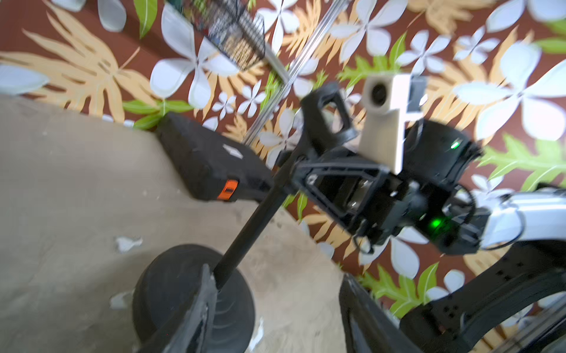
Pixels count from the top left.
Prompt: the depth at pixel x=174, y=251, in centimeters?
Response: ~19.5 cm

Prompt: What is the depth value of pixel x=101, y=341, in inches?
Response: ~7.1 in

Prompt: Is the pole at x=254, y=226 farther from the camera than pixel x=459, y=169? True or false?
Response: false

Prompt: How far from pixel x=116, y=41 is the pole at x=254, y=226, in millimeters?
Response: ~501 mm

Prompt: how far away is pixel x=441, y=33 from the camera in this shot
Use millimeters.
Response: ~634 mm

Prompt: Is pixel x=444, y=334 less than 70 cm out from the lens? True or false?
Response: true

